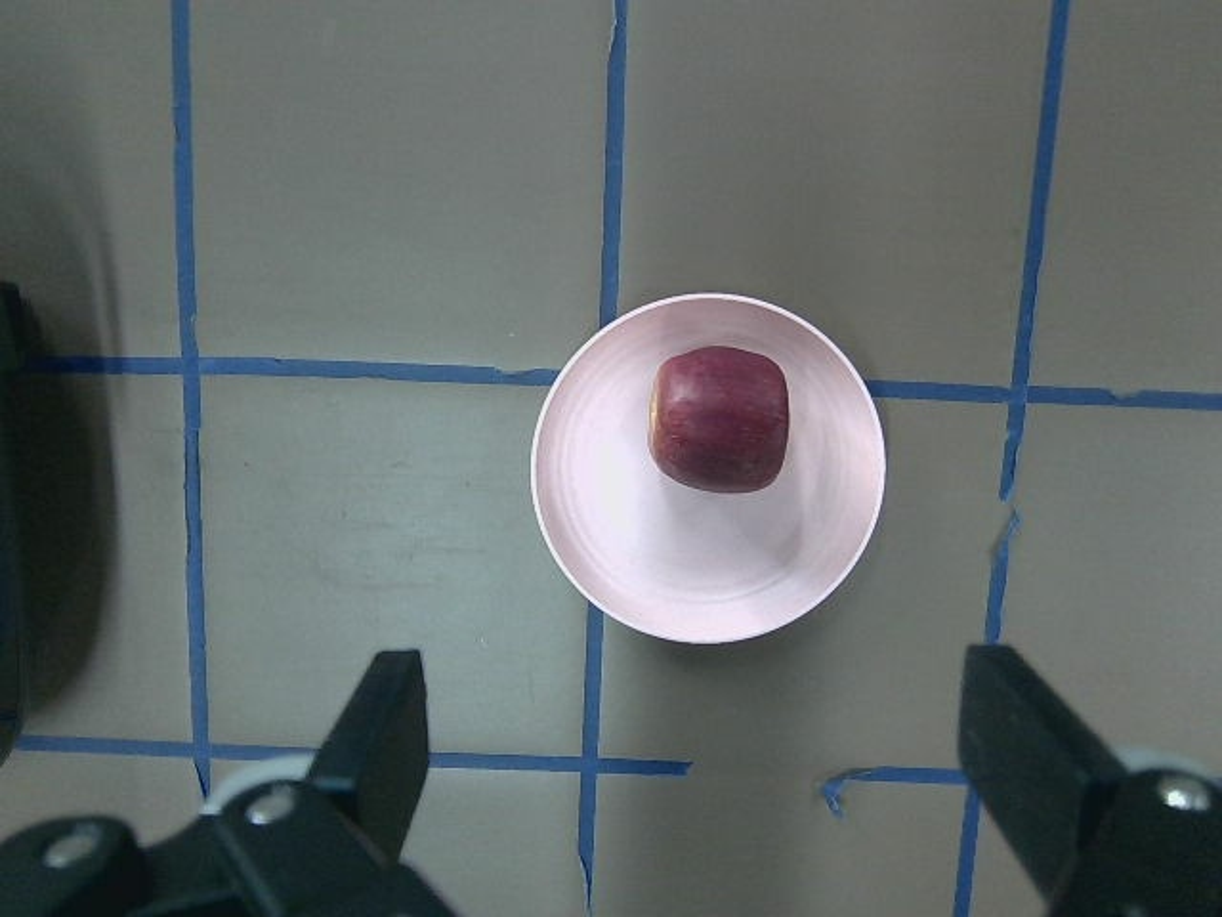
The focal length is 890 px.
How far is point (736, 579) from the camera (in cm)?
52.5
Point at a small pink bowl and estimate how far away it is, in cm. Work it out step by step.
Pixel: (690, 564)
Edge pixels: (583, 593), (831, 344)
Size in pixels = √((831 - 583)² + (593 - 344)²) = 351 px
Actual size ≈ 19.5 cm
Distance = focal length · actual size / size in pixels = 890 · 19.5 / 351 = 49.4 cm
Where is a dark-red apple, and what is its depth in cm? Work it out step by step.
Pixel: (718, 405)
Edge pixels: (718, 346), (718, 491)
Size in pixels = 491 - 346 = 145 px
Actual size ≈ 7.4 cm
Distance = focal length · actual size / size in pixels = 890 · 7.4 / 145 = 45.4 cm
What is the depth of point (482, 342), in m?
0.512
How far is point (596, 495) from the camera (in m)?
0.516
